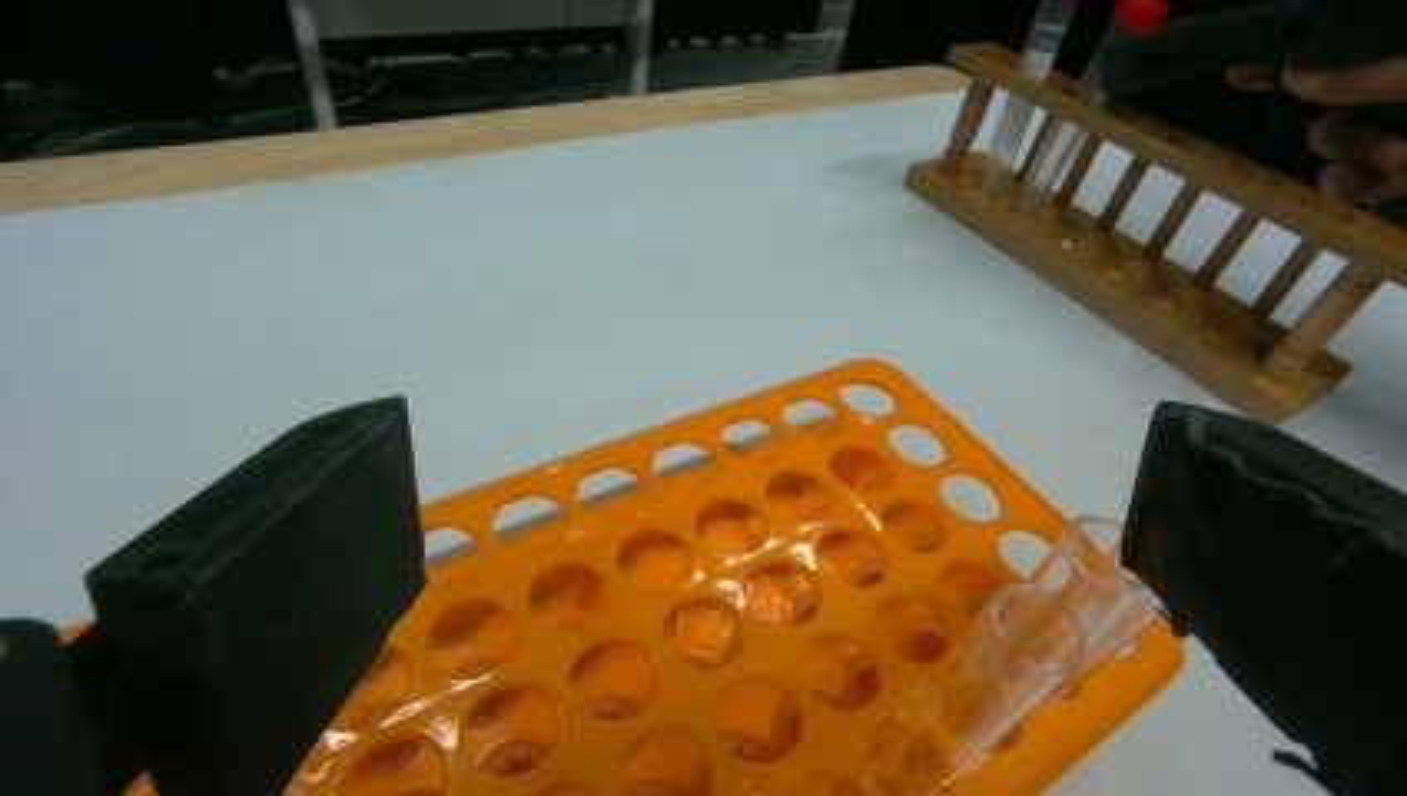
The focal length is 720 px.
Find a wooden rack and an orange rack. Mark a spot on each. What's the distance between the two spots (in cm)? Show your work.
Wooden rack: pixel (1262, 363), depth: about 32.9 cm
Orange rack: pixel (711, 588), depth: about 17.2 cm
Difference in the image plane: about 26.3 cm
Depth difference = 32.9 - 17.2 = 15.7 cm
Total distance = sqrt(difference in the image plane^2 + depth difference^2) = sqrt(26.3^2 + 15.7^2) = 30.6 cm
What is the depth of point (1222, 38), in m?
0.297
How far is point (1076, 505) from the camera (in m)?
0.275
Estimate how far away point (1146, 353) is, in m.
0.356
